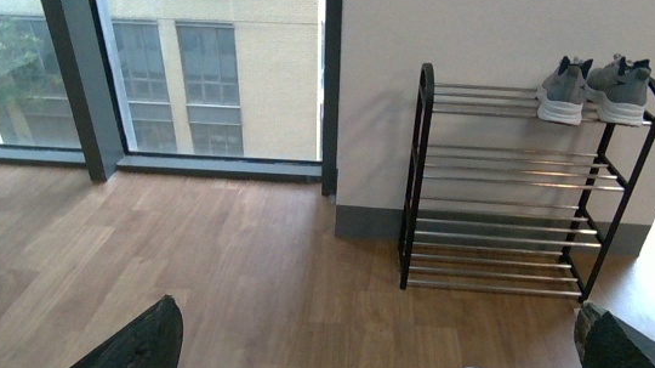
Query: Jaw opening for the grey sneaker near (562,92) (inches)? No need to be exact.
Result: 3
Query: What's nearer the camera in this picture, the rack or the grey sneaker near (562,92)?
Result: grey sneaker
